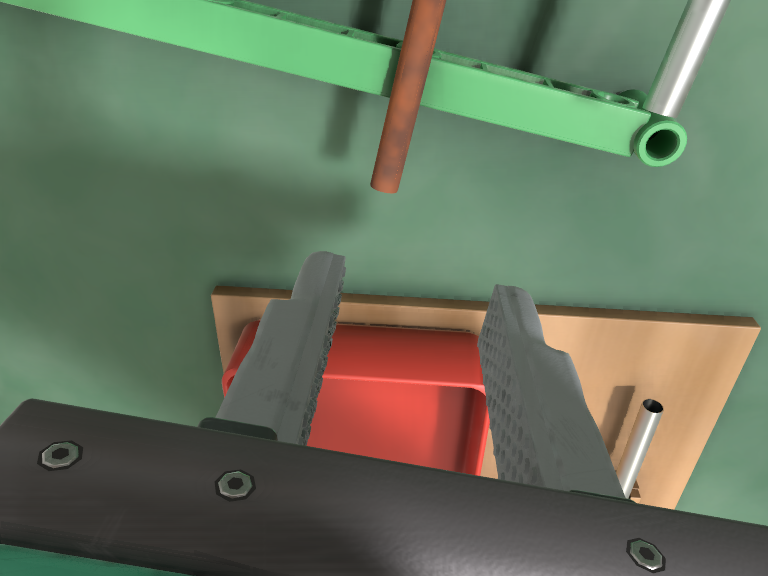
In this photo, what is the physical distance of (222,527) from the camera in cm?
6.4

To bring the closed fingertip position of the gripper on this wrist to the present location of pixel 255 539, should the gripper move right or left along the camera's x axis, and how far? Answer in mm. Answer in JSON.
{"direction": "left", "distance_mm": 22}

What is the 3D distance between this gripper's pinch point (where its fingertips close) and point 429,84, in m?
0.078

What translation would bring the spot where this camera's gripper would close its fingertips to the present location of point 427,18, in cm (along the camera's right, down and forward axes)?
(0.5, -8.4, 1.2)

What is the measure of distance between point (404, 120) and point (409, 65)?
0.055 ft

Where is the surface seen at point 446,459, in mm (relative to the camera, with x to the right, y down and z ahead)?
(35, 96, 329)

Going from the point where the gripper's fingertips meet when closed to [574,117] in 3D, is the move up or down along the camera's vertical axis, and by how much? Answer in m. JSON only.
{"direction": "up", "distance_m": 0.061}

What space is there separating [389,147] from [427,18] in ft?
0.133

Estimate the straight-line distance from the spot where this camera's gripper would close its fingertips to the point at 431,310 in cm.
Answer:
11.5

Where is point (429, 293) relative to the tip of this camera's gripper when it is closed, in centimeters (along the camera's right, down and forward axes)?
(1.4, -0.1, 11.9)

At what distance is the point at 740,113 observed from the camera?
22.8cm

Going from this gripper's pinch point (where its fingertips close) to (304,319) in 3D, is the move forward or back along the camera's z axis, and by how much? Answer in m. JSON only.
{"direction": "back", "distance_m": 0.039}

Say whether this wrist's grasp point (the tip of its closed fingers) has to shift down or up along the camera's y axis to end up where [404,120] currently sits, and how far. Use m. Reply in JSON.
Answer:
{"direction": "up", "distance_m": 0.058}

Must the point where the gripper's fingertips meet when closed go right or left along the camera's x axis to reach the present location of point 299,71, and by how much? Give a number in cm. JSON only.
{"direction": "left", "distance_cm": 3.7}

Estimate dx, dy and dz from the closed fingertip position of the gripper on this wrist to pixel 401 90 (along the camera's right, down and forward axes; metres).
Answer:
(-0.003, -0.066, 0.022)

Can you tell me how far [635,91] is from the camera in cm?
22.3

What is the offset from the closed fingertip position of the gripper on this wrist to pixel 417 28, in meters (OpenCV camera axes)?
(0.002, -0.082, 0.013)

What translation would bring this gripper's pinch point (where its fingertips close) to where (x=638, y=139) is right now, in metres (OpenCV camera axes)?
(0.077, -0.053, 0.033)

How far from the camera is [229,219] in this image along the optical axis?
10.59 inches
